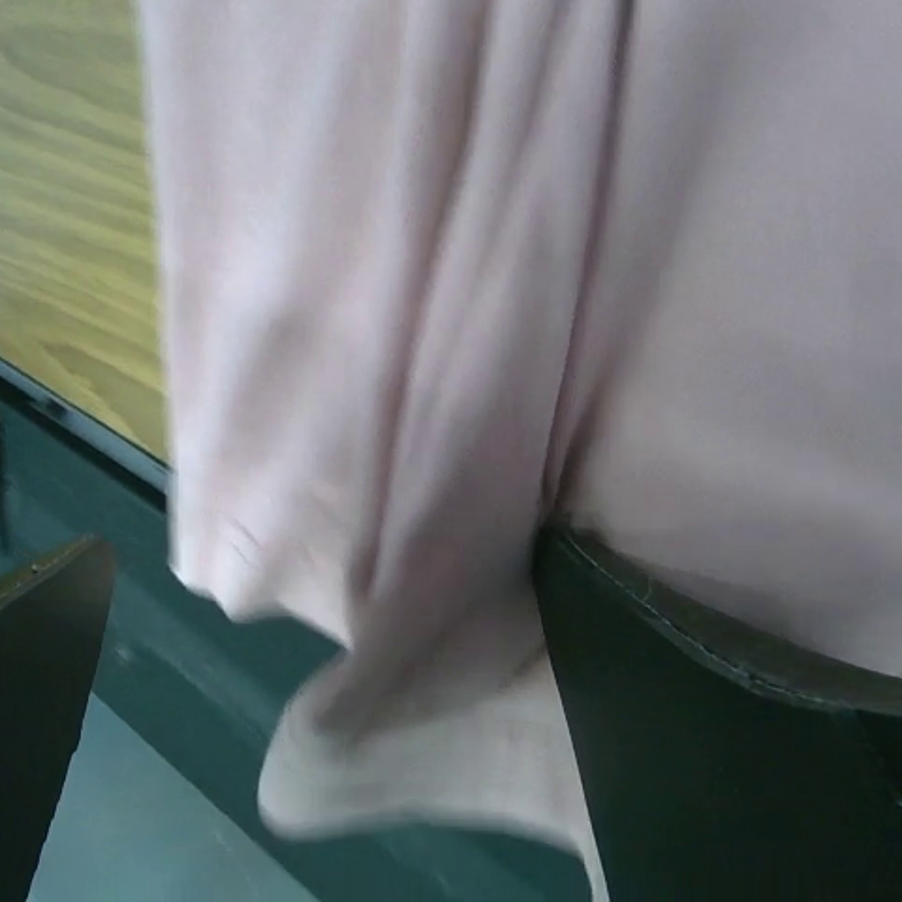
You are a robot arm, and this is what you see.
Q1. How far ahead, along the approach direction, is the cloth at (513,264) from the gripper fingers?
A1. 1.8 centimetres

Q2. From the wrist camera, does the cloth show up left or right of the gripper?
A2. right

